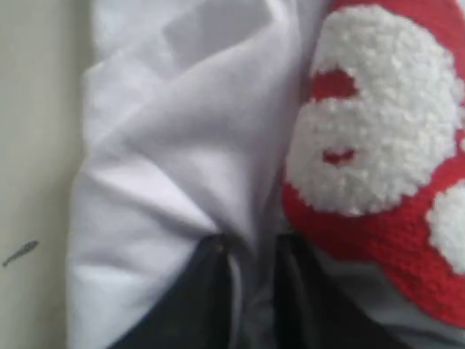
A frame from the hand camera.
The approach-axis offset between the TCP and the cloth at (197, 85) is 1.3cm.
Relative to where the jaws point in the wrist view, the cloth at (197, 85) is 4.8cm up.
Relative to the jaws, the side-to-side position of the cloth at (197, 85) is 1.4cm to the left.
